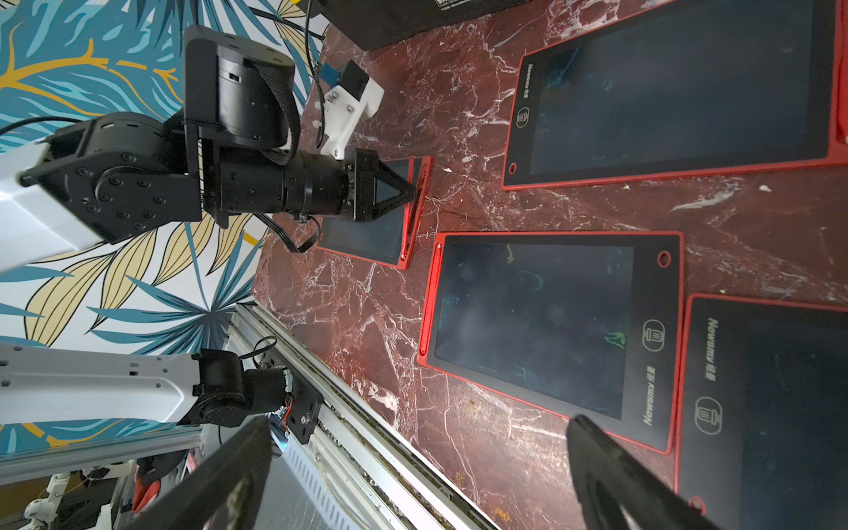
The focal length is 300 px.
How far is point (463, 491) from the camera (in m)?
0.28
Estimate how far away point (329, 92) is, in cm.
28.7
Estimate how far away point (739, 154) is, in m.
0.20
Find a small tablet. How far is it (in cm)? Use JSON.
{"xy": [552, 312], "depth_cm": 25.9}
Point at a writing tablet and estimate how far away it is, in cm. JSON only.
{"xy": [702, 87], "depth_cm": 22.2}
